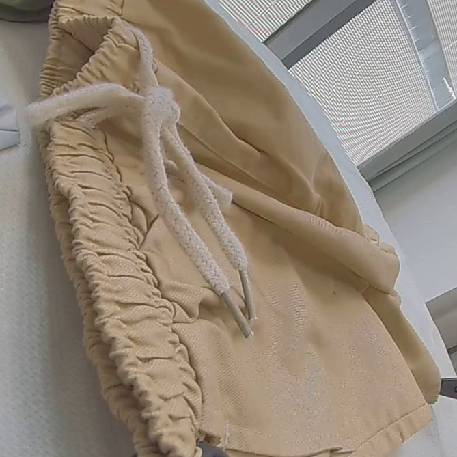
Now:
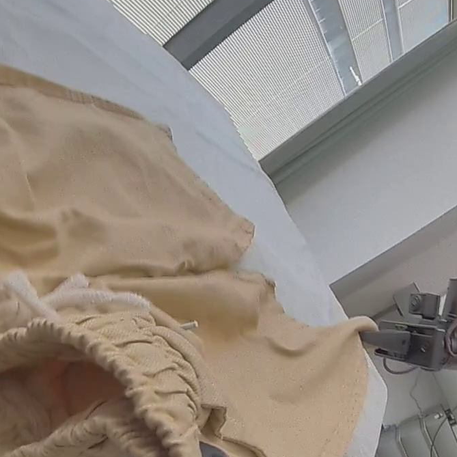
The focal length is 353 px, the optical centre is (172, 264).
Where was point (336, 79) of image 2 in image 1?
[427, 91]
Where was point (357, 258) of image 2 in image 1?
[446, 283]
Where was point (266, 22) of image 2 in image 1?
[359, 29]
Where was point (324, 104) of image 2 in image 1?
[416, 117]
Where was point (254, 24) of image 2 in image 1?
[347, 31]
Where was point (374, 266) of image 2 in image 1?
out of view
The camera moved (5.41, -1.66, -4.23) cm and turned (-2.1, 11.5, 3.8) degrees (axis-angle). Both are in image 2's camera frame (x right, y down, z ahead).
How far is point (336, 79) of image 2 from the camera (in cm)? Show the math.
Match in image 1: (427, 91)
Lens distortion: too large to triangulate
Depth ≈ 184.1 cm
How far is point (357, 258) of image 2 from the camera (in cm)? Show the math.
Match in image 1: (446, 283)
Lens distortion: too large to triangulate
Depth ≈ 200.4 cm
